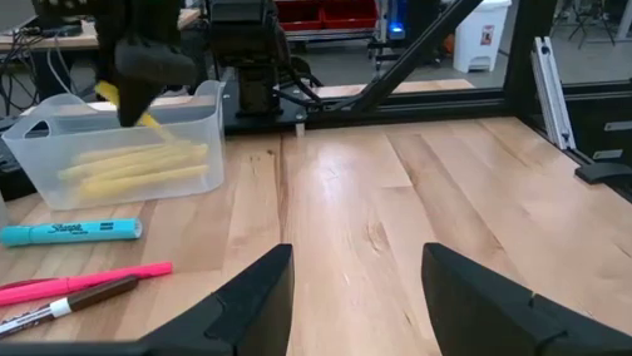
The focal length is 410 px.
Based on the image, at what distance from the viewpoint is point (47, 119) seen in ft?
1.49

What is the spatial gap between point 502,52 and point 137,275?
3.83 metres

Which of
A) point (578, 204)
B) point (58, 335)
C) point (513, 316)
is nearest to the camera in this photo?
point (513, 316)

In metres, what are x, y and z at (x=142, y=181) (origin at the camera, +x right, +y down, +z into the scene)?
(-0.175, 0.004, 0.413)

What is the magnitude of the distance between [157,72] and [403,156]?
0.944 feet

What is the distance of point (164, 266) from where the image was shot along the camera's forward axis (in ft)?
1.05

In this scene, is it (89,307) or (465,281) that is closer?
(465,281)

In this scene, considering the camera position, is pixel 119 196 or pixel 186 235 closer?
pixel 186 235

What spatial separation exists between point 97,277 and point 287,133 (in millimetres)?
304

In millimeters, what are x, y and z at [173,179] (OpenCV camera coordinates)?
(-145, 2, 418)

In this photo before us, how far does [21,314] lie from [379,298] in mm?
259

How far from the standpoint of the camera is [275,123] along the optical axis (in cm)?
54.0

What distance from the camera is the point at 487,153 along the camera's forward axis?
47.7cm

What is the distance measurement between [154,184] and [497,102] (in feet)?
1.52

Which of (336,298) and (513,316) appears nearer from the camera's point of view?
(513,316)

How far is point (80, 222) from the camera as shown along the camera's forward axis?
0.36 metres

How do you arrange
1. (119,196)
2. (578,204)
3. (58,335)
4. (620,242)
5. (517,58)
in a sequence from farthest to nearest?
1. (517,58)
2. (119,196)
3. (578,204)
4. (620,242)
5. (58,335)

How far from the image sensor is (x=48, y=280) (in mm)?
315

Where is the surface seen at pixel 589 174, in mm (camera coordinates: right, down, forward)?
(285, -3, 413)

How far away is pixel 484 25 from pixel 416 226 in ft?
11.37

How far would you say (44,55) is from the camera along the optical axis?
6.174ft

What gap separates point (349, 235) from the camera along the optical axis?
0.36 metres

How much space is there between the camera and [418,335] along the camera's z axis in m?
0.26
